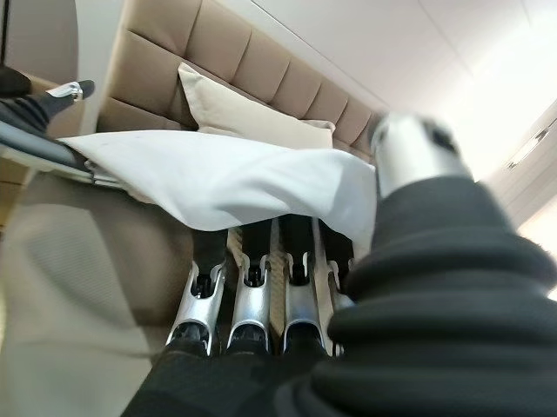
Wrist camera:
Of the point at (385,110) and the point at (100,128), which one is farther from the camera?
The point at (385,110).
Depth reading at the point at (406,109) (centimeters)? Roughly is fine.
172 cm.
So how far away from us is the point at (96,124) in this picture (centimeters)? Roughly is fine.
101 cm.
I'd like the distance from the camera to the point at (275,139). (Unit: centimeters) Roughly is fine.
105 cm.
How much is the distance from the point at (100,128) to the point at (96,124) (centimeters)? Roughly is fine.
3 cm.
